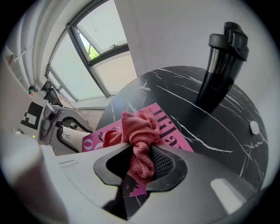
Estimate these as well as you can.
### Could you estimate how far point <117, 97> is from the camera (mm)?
287

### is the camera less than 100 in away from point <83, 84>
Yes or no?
Yes.

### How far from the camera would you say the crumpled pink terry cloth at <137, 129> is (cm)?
9.7

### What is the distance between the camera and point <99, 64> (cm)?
94.5

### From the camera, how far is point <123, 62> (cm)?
89.2

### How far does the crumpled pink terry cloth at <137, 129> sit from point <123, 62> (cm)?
115.0

